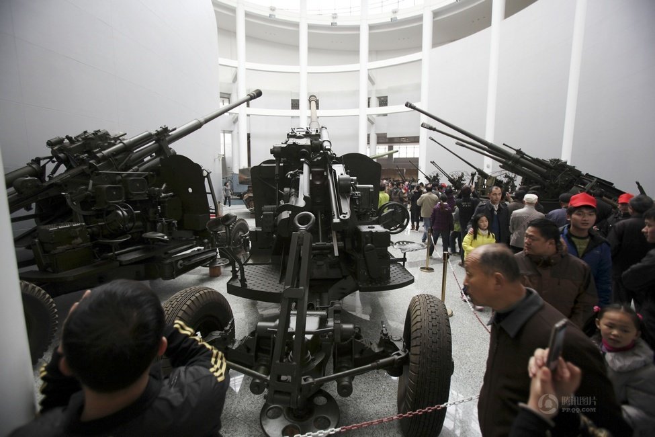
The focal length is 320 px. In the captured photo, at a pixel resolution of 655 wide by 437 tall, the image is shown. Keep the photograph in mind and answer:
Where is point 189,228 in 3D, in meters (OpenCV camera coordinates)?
(-2.43, 0.17, 5.60)

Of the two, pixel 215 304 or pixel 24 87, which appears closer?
pixel 215 304

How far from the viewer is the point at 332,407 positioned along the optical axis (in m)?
2.23

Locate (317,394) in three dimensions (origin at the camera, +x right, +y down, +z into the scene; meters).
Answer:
(-0.07, 1.30, 2.34)

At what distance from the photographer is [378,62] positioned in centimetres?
2131

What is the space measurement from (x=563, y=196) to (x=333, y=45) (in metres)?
25.0

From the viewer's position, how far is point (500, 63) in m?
15.6

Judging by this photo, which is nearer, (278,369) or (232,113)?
(278,369)

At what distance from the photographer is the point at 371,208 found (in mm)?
4828

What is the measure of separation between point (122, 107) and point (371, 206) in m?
5.90

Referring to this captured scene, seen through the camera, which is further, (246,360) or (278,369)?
(246,360)

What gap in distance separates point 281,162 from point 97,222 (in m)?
2.47

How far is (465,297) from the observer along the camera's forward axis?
4.58 metres

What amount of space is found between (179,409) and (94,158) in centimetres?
432

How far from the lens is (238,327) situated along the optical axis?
388 centimetres

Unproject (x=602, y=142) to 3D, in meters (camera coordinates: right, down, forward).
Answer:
(7.86, -2.18, 9.07)

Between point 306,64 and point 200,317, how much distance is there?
22345 mm

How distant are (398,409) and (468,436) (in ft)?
1.62

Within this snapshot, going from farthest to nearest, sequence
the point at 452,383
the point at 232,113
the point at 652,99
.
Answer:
the point at 232,113 > the point at 652,99 > the point at 452,383

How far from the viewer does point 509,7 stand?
20.4 metres

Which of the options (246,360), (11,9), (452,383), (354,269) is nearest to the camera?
(246,360)

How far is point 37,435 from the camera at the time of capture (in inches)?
32.8

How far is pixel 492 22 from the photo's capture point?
52.3 feet
